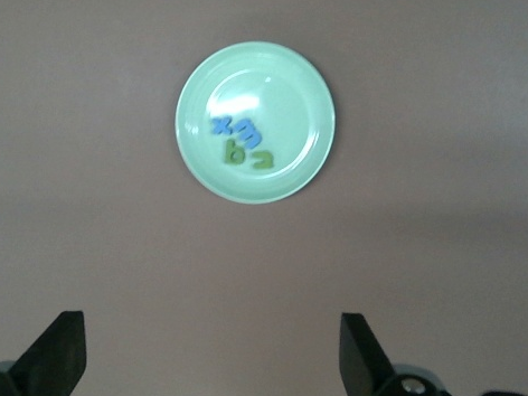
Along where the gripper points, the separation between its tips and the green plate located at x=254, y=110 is 40.7cm.
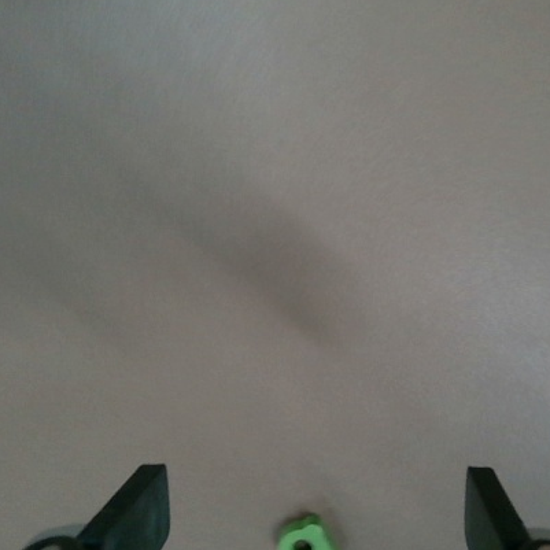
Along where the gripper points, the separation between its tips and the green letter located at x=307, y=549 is 9.2cm.
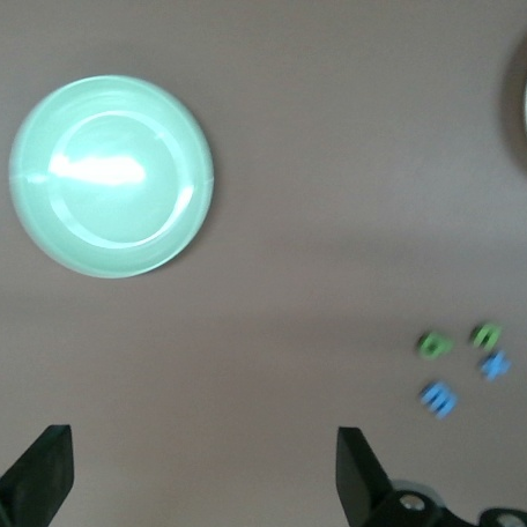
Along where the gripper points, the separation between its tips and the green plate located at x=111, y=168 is 32.1cm.
